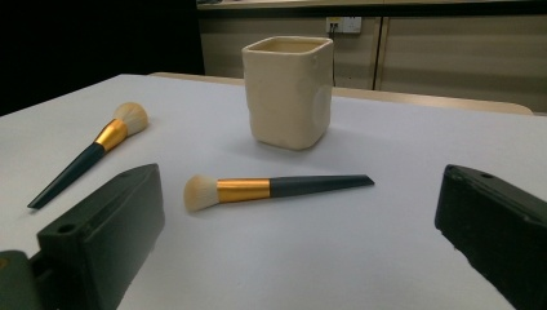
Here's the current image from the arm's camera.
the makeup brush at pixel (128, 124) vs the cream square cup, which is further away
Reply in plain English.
Farther: the makeup brush
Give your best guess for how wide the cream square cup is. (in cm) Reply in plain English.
Roughly 9.4 centimeters.
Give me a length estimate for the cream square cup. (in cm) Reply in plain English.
About 13.4 centimeters, I think.
